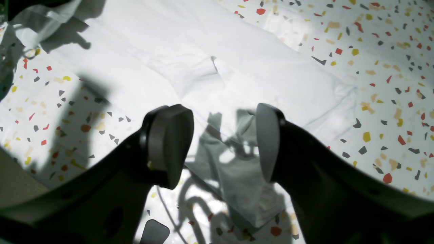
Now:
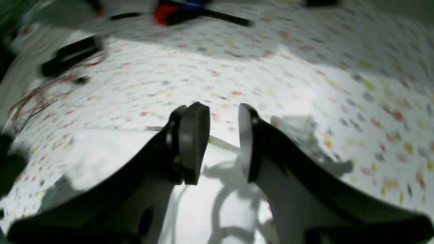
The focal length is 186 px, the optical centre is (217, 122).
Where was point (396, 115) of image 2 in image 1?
out of view
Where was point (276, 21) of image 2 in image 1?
out of view
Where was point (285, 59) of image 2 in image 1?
out of view
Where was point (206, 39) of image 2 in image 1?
out of view
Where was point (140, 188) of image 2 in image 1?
on the gripper
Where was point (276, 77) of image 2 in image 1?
out of view
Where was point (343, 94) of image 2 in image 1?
out of view
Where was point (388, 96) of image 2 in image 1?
out of view
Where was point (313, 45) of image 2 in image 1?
out of view
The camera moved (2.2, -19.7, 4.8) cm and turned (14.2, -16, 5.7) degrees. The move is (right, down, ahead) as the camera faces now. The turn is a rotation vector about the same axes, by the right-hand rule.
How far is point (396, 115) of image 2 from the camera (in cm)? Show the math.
Same point in image 1: out of view, so can't triangulate
Depth by eye: about 26.9 cm
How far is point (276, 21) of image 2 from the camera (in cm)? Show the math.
Same point in image 1: out of view, so can't triangulate
Depth by eye: about 39.9 cm
